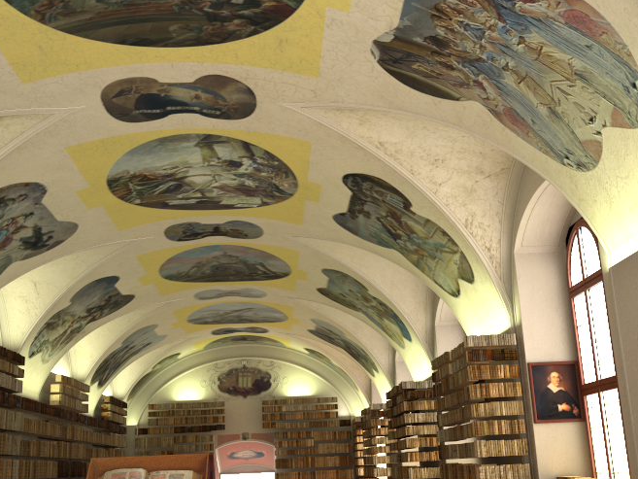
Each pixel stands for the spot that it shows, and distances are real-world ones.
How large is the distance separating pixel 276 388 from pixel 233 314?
26.8ft

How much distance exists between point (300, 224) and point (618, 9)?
12660 millimetres

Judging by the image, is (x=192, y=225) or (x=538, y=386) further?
(x=192, y=225)

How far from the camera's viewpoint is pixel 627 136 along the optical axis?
30.0ft

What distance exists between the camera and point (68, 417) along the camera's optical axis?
26.6 meters

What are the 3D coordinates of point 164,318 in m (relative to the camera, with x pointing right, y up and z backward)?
(-5.46, -2.77, -30.53)

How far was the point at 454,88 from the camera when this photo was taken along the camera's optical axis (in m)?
11.1

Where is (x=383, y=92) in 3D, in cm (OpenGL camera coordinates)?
(91, 209, -1223)

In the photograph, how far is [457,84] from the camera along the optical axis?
10991mm

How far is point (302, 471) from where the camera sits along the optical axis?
38070mm

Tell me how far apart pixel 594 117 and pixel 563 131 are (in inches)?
29.2

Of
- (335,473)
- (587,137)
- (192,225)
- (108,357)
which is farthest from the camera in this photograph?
(335,473)

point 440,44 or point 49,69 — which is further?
point 49,69

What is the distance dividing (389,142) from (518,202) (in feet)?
8.29

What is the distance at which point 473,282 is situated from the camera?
644 inches

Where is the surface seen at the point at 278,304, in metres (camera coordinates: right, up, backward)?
(-1.43, -2.28, -30.30)

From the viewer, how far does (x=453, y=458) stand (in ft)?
53.4

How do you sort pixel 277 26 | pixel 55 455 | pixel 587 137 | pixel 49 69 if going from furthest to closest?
pixel 55 455 > pixel 49 69 > pixel 277 26 > pixel 587 137

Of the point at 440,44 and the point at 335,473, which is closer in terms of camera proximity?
the point at 440,44

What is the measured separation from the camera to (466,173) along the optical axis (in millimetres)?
14580

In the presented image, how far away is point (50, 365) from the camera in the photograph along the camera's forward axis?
2543cm

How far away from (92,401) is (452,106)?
24.4 meters

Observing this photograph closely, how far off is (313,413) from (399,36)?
29994mm
